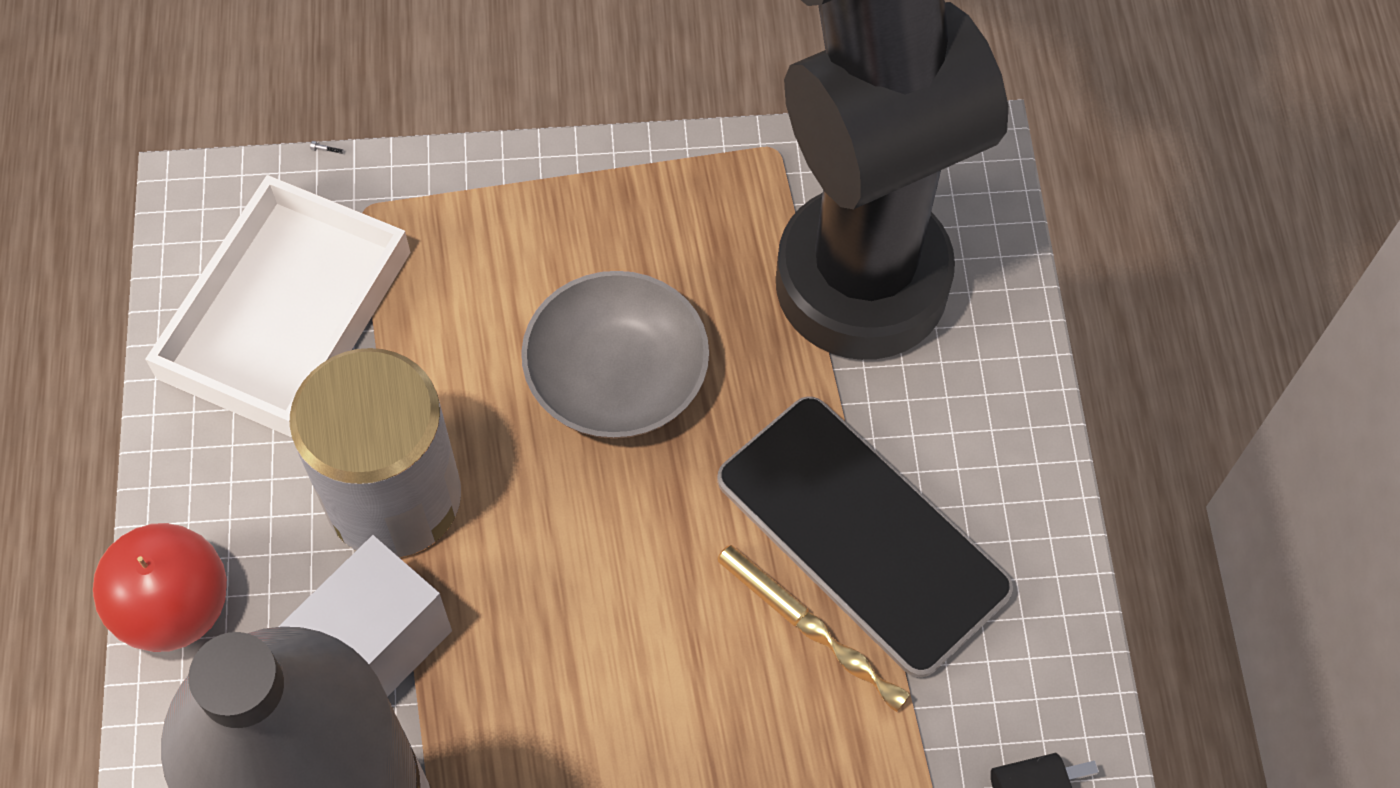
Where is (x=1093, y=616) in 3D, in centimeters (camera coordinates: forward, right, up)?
(97.9, 21.0, -11.9)

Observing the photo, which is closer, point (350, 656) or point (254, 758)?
point (254, 758)

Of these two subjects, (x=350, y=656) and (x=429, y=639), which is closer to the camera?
(x=350, y=656)

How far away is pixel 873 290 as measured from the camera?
1008 millimetres

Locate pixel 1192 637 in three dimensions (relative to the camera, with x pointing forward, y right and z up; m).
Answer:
(1.743, 0.469, -0.232)

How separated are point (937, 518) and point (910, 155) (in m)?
0.218

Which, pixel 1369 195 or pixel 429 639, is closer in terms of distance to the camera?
pixel 429 639

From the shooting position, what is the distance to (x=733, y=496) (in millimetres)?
996

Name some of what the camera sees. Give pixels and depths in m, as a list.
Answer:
- tray [278, 302]: 1.050 m
- phone [865, 536]: 0.986 m

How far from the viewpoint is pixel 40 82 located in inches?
79.06

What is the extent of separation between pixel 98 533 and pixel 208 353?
816 millimetres

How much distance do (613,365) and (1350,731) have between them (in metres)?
0.779

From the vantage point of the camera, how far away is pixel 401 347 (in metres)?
1.042

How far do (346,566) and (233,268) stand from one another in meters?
0.229

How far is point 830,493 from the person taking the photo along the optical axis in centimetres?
99.7

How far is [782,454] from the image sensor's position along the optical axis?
1006 mm

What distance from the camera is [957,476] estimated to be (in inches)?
39.92

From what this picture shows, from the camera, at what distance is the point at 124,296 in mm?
1892
